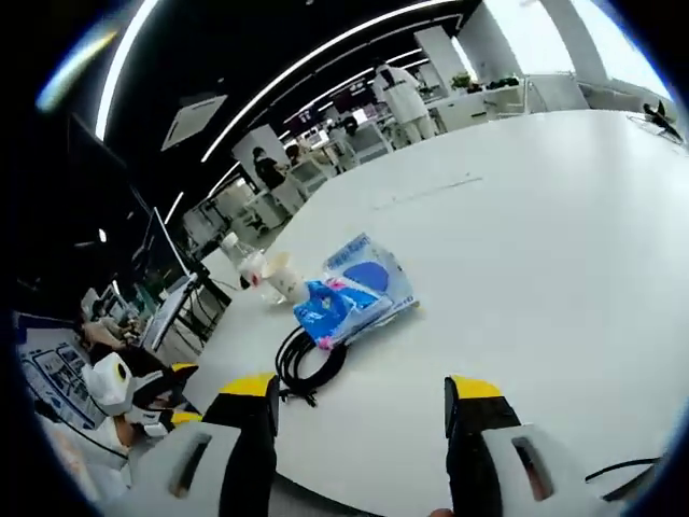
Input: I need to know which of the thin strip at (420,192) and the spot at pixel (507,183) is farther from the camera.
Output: The thin strip at (420,192)
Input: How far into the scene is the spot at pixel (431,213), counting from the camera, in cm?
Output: 41.7 cm
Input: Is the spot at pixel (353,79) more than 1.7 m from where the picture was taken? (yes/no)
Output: Yes
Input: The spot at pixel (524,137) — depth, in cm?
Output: 46.9 cm
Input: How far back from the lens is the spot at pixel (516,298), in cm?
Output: 20.6 cm
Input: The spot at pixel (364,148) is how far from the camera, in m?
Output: 2.441 m
